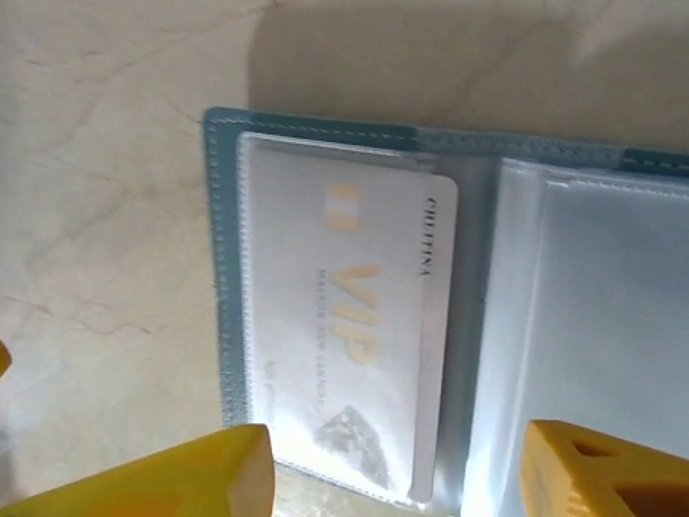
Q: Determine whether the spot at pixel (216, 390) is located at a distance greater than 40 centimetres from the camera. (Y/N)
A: N
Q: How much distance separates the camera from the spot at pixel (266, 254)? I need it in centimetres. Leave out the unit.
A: 15.2
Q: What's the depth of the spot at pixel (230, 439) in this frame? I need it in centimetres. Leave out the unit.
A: 8.7
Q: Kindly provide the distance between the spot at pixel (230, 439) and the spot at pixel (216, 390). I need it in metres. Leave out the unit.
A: 0.112
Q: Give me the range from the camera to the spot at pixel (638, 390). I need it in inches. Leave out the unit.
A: 4.6
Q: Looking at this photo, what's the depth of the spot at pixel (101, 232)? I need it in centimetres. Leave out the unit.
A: 19.8
